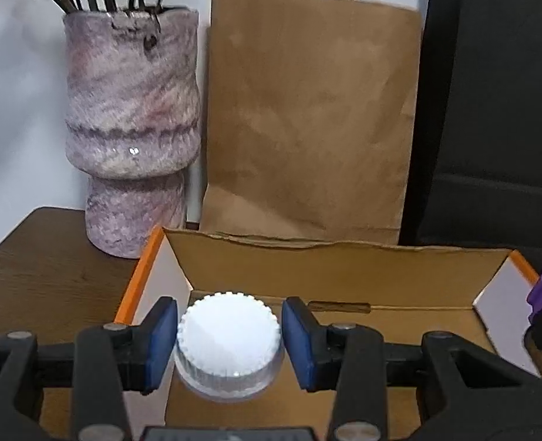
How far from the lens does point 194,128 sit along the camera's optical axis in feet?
1.31

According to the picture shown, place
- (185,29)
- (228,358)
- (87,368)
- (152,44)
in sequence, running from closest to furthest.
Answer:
(87,368), (228,358), (152,44), (185,29)

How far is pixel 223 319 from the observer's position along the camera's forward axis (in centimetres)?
13.6

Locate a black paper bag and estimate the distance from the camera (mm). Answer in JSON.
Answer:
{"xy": [528, 102], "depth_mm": 336}

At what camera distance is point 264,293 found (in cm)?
37.9

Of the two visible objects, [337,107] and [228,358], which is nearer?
[228,358]

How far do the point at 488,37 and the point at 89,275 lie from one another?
42.0 centimetres

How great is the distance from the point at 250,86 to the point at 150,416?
29.7 centimetres

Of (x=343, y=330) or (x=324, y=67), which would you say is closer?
(x=343, y=330)

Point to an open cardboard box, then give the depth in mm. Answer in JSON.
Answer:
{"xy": [328, 272], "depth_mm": 372}

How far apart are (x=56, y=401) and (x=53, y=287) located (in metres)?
0.14

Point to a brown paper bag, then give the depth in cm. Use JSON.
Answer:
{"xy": [310, 113], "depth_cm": 39.3}

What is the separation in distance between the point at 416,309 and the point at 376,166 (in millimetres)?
140

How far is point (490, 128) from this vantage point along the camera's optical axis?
0.35m

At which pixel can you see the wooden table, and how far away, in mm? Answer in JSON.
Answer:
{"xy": [23, 278], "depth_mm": 367}

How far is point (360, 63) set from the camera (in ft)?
1.23

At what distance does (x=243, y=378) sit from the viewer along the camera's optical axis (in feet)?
0.41

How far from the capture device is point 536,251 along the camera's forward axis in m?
0.40

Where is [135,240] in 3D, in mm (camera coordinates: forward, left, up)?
(408, 130, -20)

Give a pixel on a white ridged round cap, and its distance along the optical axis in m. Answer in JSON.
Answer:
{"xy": [229, 340], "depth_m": 0.132}

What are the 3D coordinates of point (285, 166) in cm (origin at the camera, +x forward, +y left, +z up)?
(41.4, -1.4, 5.1)

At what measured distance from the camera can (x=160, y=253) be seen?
32.9 centimetres
